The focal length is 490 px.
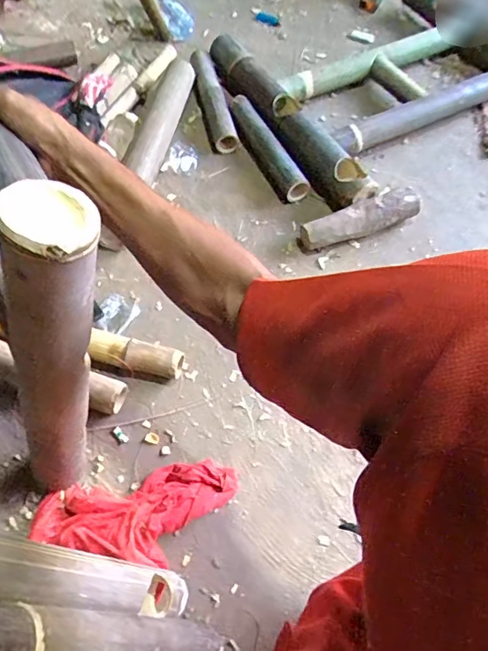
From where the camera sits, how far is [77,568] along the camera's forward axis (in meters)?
0.485

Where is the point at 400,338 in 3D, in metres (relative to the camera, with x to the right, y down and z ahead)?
(0.072, 0.006, 0.225)

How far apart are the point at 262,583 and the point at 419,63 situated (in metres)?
1.228

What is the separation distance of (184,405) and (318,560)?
30.8 centimetres

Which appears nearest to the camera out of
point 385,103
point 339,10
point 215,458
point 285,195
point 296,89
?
point 215,458

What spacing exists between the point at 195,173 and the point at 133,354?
0.484m

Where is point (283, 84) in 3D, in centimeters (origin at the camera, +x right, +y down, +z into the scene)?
(9.3, -55.9, 113.4)

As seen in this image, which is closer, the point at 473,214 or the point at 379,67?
the point at 473,214

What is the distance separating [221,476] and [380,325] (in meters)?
0.556

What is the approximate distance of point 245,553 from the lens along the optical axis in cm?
69.7

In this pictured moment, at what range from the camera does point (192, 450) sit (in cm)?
76.2

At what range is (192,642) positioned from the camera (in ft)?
1.842

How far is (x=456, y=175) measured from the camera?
1.089 metres

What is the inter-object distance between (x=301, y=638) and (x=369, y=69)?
1226mm

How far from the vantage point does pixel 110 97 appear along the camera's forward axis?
1160 mm

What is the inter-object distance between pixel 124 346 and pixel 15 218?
45.6cm

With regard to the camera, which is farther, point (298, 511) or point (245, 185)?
point (245, 185)

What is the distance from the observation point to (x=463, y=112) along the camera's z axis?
1138mm

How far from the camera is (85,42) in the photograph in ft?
4.227

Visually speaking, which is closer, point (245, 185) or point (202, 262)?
point (202, 262)

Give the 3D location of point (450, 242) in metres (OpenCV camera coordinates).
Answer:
(0.440, -0.177, 1.039)

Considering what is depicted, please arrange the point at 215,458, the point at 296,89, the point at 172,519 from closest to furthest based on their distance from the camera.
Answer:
1. the point at 172,519
2. the point at 215,458
3. the point at 296,89

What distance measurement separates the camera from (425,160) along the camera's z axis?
1.095 m
